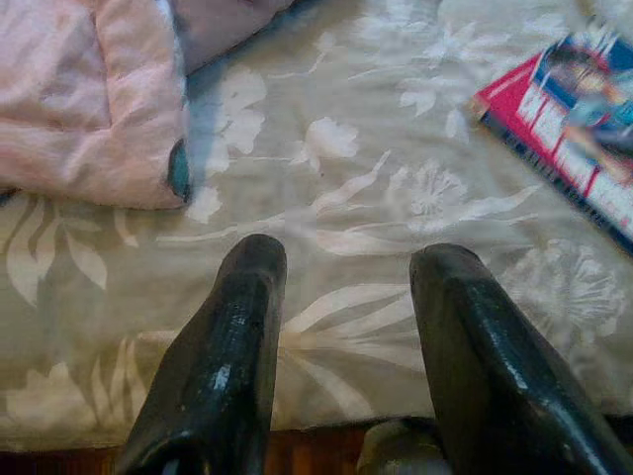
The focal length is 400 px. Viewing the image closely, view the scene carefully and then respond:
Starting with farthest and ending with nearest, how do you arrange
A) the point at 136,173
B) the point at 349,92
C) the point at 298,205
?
the point at 349,92, the point at 298,205, the point at 136,173

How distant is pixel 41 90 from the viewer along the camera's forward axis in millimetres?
250

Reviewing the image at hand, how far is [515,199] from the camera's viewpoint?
294mm

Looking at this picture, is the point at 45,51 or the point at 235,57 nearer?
the point at 45,51

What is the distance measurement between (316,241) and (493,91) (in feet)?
0.633

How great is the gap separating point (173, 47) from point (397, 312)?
0.239m

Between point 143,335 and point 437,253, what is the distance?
22.1cm

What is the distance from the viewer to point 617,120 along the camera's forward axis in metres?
0.312

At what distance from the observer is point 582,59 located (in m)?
0.337

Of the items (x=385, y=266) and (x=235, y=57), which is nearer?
(x=385, y=266)

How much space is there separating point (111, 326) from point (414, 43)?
0.336 meters

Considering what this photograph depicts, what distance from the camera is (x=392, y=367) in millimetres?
265

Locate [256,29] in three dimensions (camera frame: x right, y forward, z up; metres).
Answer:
(-0.056, 0.336, 0.179)

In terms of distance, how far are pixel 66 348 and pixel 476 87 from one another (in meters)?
0.367

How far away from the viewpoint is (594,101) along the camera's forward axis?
0.320 metres

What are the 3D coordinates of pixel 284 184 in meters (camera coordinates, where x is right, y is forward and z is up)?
(-0.028, 0.293, 0.040)

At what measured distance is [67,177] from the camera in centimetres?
24.9

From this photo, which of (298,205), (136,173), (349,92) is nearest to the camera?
(136,173)

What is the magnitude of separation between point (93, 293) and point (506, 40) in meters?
0.400

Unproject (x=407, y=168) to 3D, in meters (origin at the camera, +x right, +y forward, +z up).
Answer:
(0.065, 0.302, 0.053)

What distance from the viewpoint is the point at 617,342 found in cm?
27.2

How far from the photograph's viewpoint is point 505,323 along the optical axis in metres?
0.065
